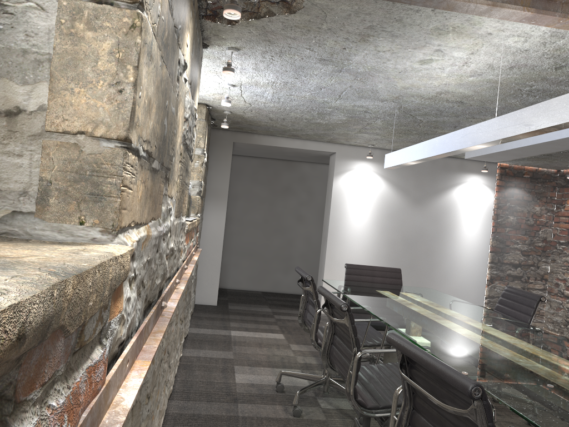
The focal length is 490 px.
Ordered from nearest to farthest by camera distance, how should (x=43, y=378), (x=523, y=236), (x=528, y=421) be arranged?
(x=43, y=378) → (x=528, y=421) → (x=523, y=236)

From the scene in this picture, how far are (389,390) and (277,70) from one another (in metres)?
2.16

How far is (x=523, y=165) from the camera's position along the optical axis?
593cm

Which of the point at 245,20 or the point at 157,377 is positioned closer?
the point at 157,377

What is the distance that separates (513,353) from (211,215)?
4.44 m

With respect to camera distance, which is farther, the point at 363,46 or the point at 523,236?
the point at 523,236

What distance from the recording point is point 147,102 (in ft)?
3.76

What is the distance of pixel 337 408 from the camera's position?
10.2 ft

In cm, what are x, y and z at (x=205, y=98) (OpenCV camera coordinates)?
(-70, -103, 442)

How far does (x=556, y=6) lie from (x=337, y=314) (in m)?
1.60

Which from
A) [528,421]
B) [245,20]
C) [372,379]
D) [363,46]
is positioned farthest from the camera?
[363,46]

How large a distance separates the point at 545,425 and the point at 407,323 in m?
1.15

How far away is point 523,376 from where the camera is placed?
5.49ft

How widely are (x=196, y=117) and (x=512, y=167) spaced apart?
472cm

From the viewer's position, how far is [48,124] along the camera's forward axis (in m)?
0.97

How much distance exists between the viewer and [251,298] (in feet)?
22.3

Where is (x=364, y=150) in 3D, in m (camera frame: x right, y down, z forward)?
(1.02, -0.80, 6.25)

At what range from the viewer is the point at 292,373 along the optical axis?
10.7 feet

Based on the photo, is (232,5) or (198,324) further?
(198,324)

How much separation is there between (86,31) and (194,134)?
184 centimetres

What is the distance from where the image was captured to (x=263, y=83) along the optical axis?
3.72m

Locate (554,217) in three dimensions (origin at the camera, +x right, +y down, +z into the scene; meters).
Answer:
(2.90, 0.04, 5.29)

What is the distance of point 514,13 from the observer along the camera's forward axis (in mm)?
1959
